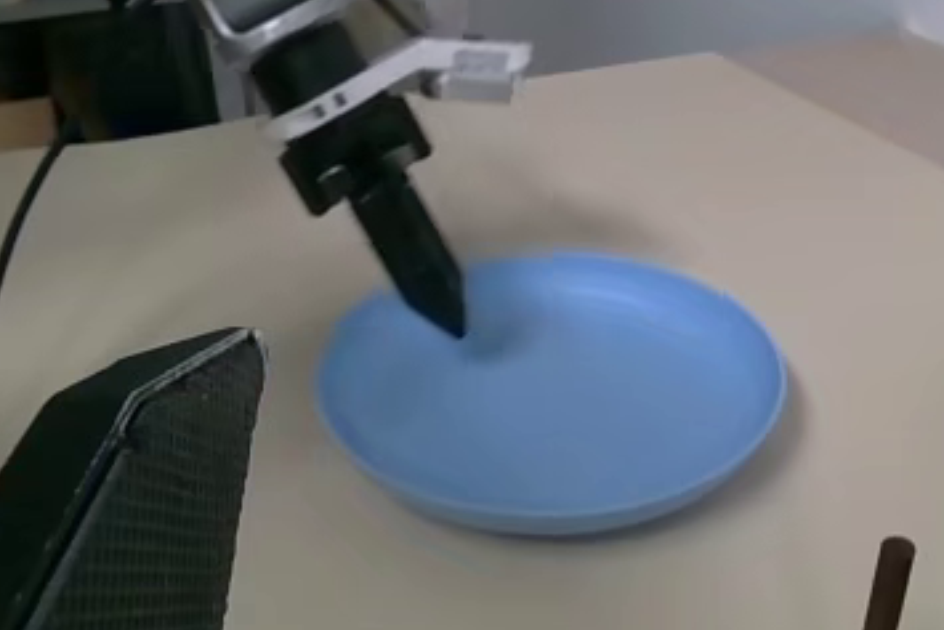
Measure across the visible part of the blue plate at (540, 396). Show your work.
Actual span ~ 17.7 cm
Endpoints: (329, 422), (783, 368)
Span in pixels = sqrt((783 - 329)**2 + (422 - 368)**2) = 457 px
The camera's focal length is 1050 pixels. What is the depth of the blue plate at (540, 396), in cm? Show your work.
Distance = focal length * actual span / span in pixels = 1050 * 17.7 / 457 = 40.7 cm
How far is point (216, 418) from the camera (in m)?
0.088
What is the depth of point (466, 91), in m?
0.441
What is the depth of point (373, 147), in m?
0.421
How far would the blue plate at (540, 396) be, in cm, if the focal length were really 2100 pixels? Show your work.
Distance = focal length * actual span / span in pixels = 2100 * 17.7 / 457 = 81.3 cm
